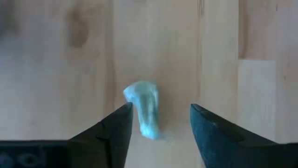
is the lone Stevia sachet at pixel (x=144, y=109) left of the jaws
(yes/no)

yes

